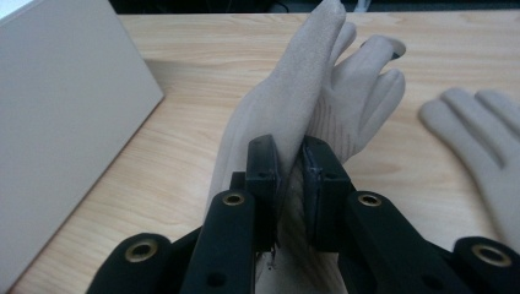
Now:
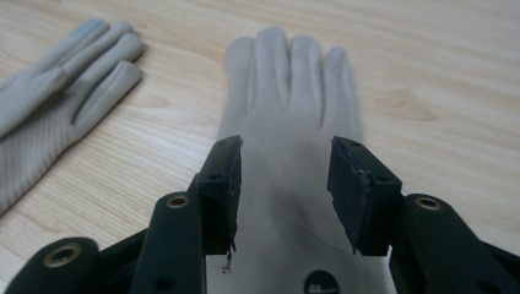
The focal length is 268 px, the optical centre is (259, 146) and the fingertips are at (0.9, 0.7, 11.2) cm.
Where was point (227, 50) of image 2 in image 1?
[420, 114]
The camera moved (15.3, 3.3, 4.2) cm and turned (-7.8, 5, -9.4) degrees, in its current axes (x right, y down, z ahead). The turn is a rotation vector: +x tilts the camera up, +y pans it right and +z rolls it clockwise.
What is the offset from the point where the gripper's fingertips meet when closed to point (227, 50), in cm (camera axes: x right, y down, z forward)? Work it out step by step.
Same point in image 1: (420, 114)
Lens distortion: small
Corrected for the turn = (420, 114) rotated by (7.8, -5, 9.4) degrees = (398, 103)
Parallax in x = 398 - 227 = 171 px
Pixels from centre = 398 - 259 = 139 px
Depth = (focal length * move right - pixels from centre * move ahead) / parallax = (268 * 15.3 - 139 * 4.2) / 171 = (4100.4 - 583.8) / 171 = 3516.6 / 171 = 20.6 cm
Right of the camera = (x - centre x) * depth / focal length = (227 - 259) * 20.6 / 268 = -2.5 cm
Down from the camera = (y - centre y) * depth / focal length = (50 - 146) * 20.6 / 268 = -7.4 cm
From the fingertips = (right, down, depth) - fingertips = (-2.5, -7.4, 20.6) - (0.9, 0.7, 11.2) = (-3.4, -8.1, 9.4) cm
Between the fingers? no
